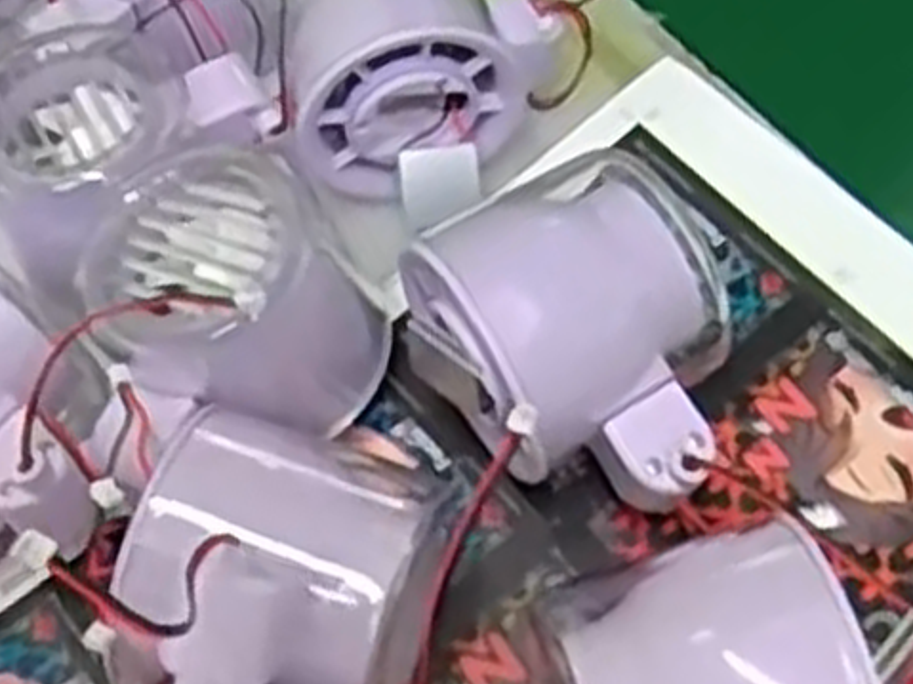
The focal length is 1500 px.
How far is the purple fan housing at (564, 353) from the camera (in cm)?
34.0
